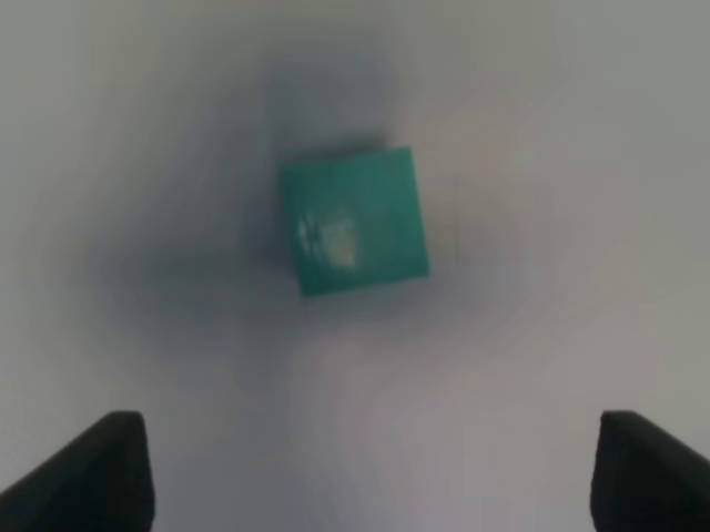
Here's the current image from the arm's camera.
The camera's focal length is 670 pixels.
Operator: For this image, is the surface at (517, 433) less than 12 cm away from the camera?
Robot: no
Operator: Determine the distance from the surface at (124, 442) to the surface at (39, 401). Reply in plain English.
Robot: 13.7 cm or so.
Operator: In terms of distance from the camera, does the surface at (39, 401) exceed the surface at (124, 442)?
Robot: yes
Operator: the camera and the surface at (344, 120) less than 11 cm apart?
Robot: no
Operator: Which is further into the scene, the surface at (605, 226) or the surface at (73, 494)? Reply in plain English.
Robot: The more distant is the surface at (605, 226).
